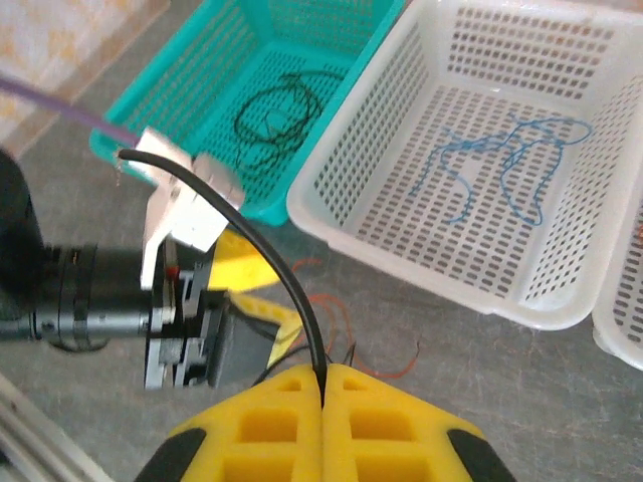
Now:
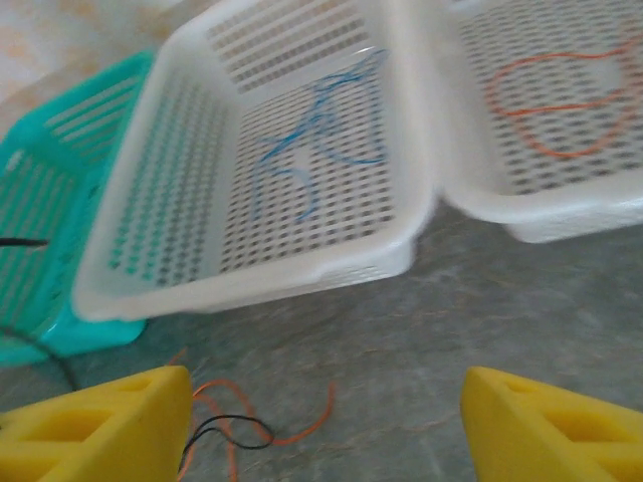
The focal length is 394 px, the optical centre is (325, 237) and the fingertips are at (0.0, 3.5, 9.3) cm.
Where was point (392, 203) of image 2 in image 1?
[523, 256]
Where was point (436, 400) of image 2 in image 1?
[479, 399]
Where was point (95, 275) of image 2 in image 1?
[305, 189]
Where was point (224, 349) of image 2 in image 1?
[344, 277]
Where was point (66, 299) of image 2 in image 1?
[281, 196]
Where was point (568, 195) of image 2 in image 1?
out of view
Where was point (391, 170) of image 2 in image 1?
[535, 230]
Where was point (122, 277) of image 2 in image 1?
[316, 197]
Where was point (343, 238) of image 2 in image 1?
[473, 257]
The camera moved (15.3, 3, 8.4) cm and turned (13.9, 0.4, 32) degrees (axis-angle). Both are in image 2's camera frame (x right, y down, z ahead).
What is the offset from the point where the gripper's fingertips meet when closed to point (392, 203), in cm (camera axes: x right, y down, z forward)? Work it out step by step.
In image 1: (523, 256)
Lens distortion: small
Corrected for the turn = (523, 256) rotated by (-13.9, -0.4, -32) degrees = (527, 239)
Parallax in x = 527 - 392 = 135 px
Pixels from centre = 527 - 325 = 202 px
Depth = (focal length · move right - pixels from centre · move ahead) / parallax = (394 · 15.3 - 202 · 8.4) / 135 = (6028.2 - 1696.8) / 135 = 4331.4 / 135 = 32.1 cm
Right of the camera = (x - centre x) · depth / focal length = (392 - 325) · 32.1 / 394 = 5.5 cm
Down from the camera = (y - centre y) · depth / focal length = (203 - 237) · 32.1 / 394 = -2.8 cm
Offset = (right, down, depth) - fingertips = (5.5, -2.8, 32.1) - (0.0, 3.5, 9.3) = (5.5, -6.3, 22.8) cm
Between the fingers? no
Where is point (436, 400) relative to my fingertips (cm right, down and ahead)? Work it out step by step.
In image 1: (479, 399)
Lens distortion: small
Corrected for the turn = (479, 399) rotated by (-13.9, -0.4, -32) degrees = (589, 394)
Parallax in x = 589 - 436 = 153 px
Pixels from centre = 589 - 325 = 264 px
Depth = (focal length · move right - pixels from centre · move ahead) / parallax = (394 · 15.3 - 264 · 8.4) / 153 = (6028.2 - 2217.6) / 153 = 3810.6 / 153 = 24.9 cm
Right of the camera = (x - centre x) · depth / focal length = (436 - 325) · 24.9 / 394 = 7.0 cm
Down from the camera = (y - centre y) · depth / focal length = (400 - 237) · 24.9 / 394 = 10.3 cm
Offset = (right, down, depth) - fingertips = (7.0, 10.3, 24.9) - (0.0, 3.5, 9.3) = (7.0, 6.8, 15.6) cm
Between the fingers? no
